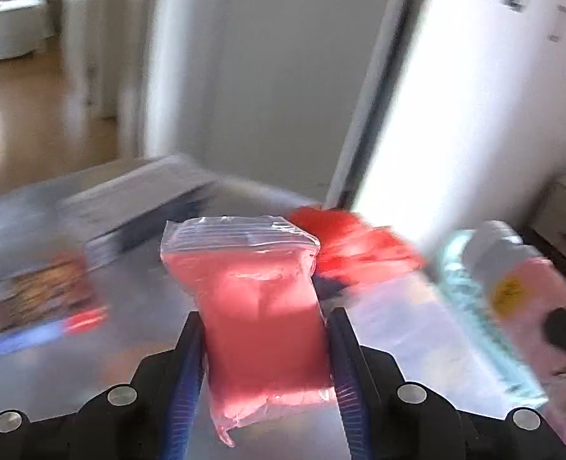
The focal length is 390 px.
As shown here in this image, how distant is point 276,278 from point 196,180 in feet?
0.78

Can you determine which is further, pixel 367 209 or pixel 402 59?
pixel 367 209

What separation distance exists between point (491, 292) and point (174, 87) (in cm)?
99.2

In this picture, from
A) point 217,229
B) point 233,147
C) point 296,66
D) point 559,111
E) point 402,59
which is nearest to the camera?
point 217,229

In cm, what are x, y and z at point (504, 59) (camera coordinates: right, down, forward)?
(53.7, -40.6, 76.1)

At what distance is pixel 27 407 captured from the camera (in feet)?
0.61

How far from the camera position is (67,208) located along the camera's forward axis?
27.3 centimetres

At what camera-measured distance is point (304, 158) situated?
2.620ft

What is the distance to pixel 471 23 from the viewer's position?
0.59 m

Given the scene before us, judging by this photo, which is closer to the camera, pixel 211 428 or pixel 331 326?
pixel 331 326

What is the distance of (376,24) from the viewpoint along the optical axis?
0.56 m

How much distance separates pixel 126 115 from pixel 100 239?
3.318ft

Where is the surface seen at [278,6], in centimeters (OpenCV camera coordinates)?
(-0.6, -49.0, 75.2)

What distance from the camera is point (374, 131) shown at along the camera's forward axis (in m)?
0.65

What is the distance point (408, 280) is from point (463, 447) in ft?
1.05

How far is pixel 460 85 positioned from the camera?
2.302 ft

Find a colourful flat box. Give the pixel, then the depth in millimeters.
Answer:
[42, 301], 230 millimeters

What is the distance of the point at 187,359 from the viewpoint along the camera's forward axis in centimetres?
9.4

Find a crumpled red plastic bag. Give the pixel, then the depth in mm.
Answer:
(352,238), 294 mm
